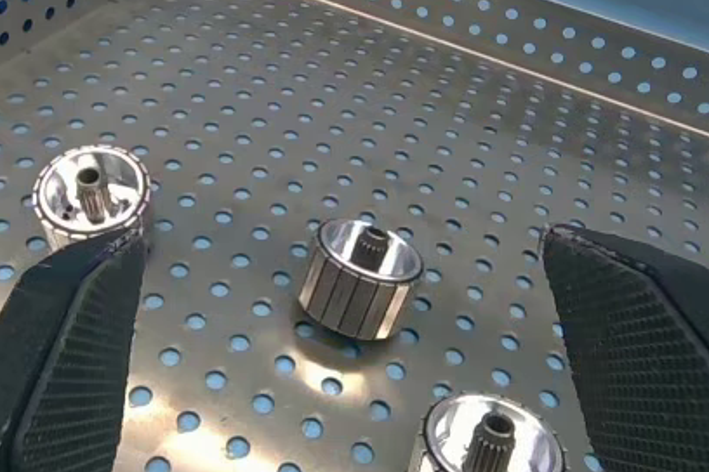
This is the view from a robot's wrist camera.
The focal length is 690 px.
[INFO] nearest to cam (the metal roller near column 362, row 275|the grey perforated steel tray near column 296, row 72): metal roller
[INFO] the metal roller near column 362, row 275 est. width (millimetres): 33
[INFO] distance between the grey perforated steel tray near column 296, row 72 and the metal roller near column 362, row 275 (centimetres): 17
